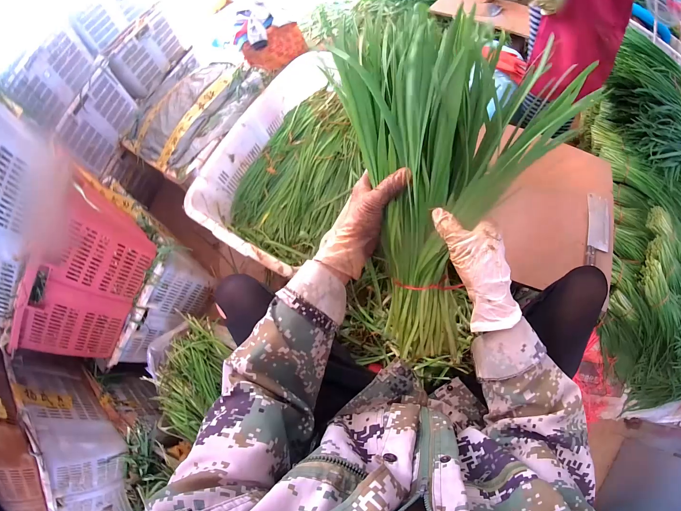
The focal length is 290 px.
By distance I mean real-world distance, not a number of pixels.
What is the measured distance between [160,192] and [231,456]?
1.385m

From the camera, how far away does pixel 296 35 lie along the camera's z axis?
4.108 ft

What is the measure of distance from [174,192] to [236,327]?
99.7 cm

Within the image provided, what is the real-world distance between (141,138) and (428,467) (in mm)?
1288

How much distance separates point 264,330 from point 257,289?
5.99 inches

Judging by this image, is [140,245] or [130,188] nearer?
[140,245]

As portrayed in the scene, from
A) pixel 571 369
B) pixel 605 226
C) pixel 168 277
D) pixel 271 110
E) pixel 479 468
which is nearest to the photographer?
pixel 479 468

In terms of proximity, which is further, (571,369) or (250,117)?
(250,117)

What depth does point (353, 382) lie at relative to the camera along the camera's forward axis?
1.594ft

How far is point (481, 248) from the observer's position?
294 millimetres

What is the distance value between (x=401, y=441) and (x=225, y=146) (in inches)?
32.94

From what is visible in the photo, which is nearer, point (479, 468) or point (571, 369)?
point (479, 468)

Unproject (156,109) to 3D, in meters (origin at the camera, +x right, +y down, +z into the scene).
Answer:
(-0.756, -0.566, 0.903)

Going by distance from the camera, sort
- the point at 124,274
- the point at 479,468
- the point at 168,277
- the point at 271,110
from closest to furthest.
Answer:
the point at 479,468
the point at 124,274
the point at 168,277
the point at 271,110

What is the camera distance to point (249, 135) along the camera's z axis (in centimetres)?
83.3

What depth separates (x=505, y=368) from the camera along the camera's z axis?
11.27 inches

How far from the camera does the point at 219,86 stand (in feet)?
2.729

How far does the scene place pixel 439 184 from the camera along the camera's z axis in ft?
1.032

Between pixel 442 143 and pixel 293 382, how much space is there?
340 millimetres

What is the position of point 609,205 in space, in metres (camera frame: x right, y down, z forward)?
(0.671, -0.111, 0.492)

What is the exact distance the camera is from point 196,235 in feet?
3.743

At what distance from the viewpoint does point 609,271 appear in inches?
17.48

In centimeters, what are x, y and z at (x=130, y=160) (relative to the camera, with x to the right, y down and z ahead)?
(-107.1, -45.1, 113.9)
